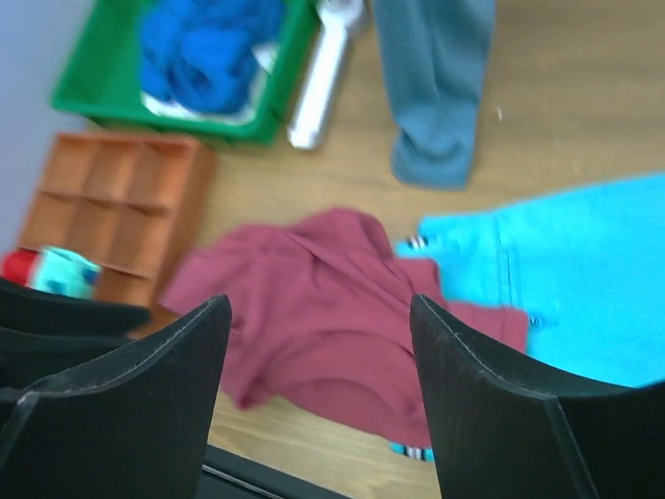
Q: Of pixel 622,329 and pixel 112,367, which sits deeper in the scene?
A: Pixel 622,329 is the more distant one.
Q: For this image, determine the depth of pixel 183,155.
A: It's about 21.5 inches away.
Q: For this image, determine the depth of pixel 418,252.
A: Its depth is about 14.7 inches.
